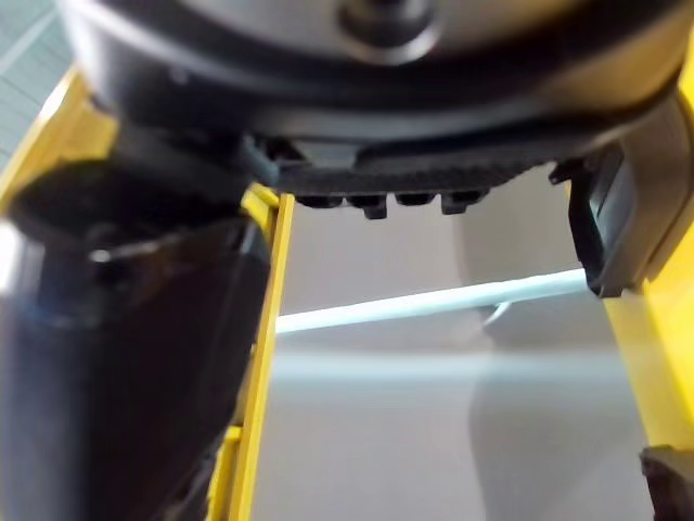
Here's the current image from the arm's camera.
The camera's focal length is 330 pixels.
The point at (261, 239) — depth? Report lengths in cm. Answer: 6.5 cm
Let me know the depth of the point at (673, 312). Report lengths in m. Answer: 0.226 m
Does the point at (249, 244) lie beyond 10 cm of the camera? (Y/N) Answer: N
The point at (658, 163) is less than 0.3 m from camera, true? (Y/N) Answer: Y
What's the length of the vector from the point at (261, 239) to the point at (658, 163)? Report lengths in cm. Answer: 20.0 cm
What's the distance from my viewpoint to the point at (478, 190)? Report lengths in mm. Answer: 81 mm
